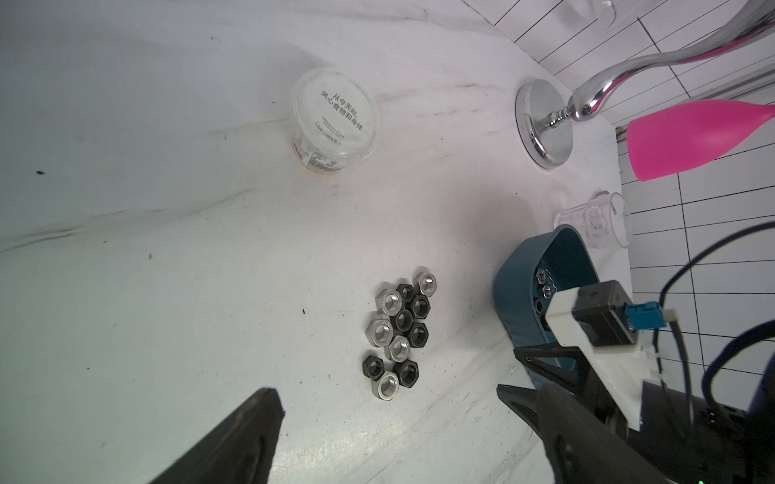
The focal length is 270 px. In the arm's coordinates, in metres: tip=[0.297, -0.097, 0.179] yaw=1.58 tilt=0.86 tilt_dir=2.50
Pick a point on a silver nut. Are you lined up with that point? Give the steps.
Silver nut: at (380, 330)
Spot straight below the gripper: (289, 338)
Gap right in the picture ≈ 0.087 m
Gap up in the picture ≈ 0.000 m
Picture right, in the arm's axes = (cos(yaw), sin(yaw)) = (cos(1.58), sin(1.58)) = (-0.009, 1.000)
Picture up, in the arm's axes = (-sin(yaw), cos(yaw)) = (-1.000, -0.009)
Move = gap right × picture right + gap up × picture up = 0.087 × (-0.009, 1.000) + 0.000 × (-1.000, -0.009) = (-0.001, 0.087) m
Goal = tip + move = (0.297, -0.097) + (-0.001, 0.087) = (0.296, -0.010) m
Distance to move = √((-0.001)² + 0.087²) = 0.087 m
Lined up (within 0.02 m)? 0.087 ≥ 0.02, so no
